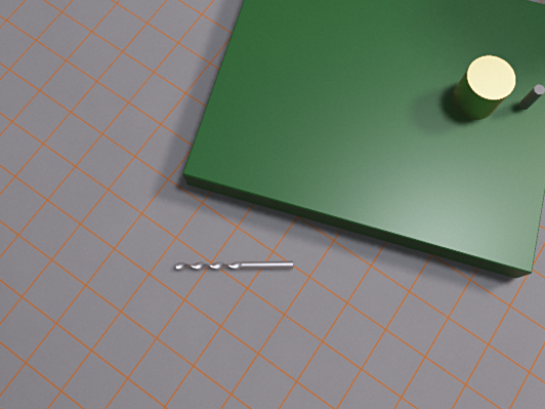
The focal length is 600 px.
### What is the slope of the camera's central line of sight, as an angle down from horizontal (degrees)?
~76 deg.

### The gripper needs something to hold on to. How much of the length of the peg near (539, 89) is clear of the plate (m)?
~0.017 metres.

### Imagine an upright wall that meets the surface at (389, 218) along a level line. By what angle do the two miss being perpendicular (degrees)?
~0 deg.

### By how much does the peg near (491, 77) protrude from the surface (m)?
~0.023 metres.

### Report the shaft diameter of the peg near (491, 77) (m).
~0.021 metres.

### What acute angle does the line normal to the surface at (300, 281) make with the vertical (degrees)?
~0 deg.

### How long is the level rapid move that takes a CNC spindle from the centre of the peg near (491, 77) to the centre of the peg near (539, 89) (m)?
~0.023 metres.

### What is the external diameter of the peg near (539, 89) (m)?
~0.005 metres.

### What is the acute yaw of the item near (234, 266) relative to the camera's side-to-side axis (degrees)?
~1 deg.

